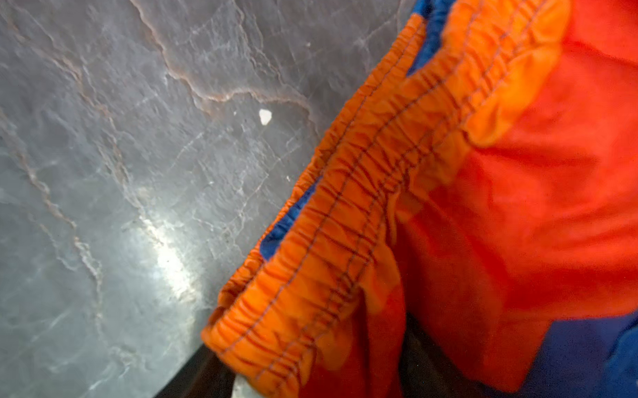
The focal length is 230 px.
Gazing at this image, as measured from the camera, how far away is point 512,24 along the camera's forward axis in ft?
0.245

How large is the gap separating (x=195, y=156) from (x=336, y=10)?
92mm

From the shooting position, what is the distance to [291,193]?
104 mm

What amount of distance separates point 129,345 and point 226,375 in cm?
4.4

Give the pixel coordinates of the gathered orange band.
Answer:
(346, 214)

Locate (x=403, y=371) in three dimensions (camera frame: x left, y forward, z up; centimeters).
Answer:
(-3.1, 8.7, -5.9)

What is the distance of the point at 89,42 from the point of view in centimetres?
8.9

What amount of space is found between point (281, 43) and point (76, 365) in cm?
14.7

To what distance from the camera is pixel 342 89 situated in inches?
4.37

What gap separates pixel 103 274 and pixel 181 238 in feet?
0.099

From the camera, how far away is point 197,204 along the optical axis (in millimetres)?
97

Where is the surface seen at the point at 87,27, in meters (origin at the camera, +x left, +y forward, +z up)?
(0.091, 0.088, 0.063)

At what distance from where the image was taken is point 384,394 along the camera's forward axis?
0.080 meters

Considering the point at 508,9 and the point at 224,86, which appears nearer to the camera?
the point at 508,9

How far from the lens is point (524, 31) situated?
7.5cm

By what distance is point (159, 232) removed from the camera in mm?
94
